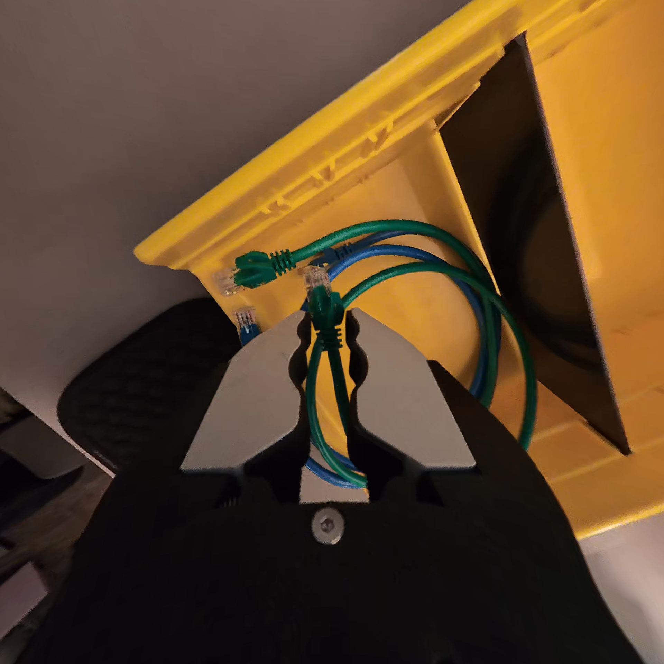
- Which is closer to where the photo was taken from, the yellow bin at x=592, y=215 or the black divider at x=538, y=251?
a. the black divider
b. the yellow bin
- a.
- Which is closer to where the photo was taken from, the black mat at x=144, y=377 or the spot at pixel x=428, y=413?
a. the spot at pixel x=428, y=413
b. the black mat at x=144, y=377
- a.
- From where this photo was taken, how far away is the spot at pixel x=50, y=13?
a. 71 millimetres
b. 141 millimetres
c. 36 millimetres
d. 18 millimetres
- b.
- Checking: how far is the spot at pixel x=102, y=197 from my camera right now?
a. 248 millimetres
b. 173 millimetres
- b.
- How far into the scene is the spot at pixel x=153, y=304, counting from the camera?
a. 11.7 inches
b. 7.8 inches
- b.
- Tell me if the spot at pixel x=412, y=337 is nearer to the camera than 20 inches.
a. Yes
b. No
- a.
